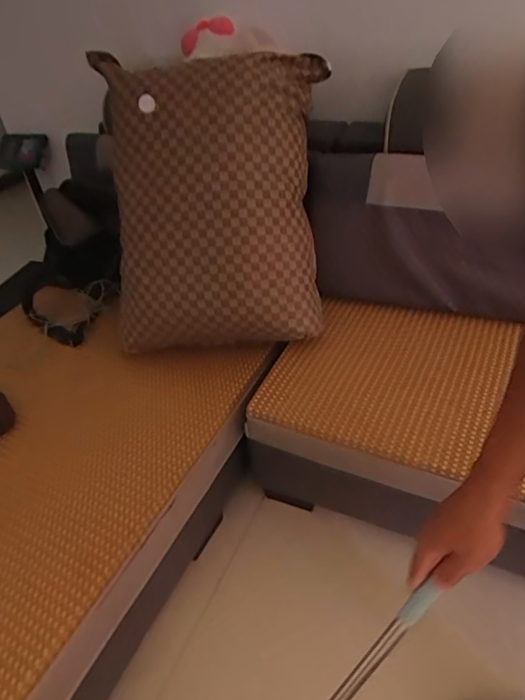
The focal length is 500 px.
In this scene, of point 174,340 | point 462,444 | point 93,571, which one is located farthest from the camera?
point 174,340

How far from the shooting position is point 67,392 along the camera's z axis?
1294 mm

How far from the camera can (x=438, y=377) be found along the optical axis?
1195mm

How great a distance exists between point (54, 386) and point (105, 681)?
0.695 metres

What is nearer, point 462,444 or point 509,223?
point 462,444

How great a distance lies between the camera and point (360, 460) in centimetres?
107.4

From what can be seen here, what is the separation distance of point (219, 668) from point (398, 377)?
0.789m

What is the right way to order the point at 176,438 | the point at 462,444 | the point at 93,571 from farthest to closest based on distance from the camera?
the point at 176,438, the point at 462,444, the point at 93,571

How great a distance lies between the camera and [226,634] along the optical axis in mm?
1197

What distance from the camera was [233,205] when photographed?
3.691 ft

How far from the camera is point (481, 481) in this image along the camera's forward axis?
49.6 cm

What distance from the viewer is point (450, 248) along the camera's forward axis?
1.286 meters

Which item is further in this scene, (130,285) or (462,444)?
(130,285)

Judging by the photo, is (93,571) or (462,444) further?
(462,444)

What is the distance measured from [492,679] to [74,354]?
4.161 ft

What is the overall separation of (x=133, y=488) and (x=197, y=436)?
0.592ft

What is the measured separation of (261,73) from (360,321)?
2.143 ft

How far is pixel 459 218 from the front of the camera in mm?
1266

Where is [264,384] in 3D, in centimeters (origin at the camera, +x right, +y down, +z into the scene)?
(0.5, 8.4, 121.3)

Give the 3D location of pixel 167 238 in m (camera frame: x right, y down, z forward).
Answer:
(-0.225, -0.265, 1.179)

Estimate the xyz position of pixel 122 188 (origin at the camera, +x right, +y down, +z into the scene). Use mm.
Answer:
(-337, -388, 1197)

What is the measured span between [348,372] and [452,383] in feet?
0.802

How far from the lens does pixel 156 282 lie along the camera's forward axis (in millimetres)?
1208
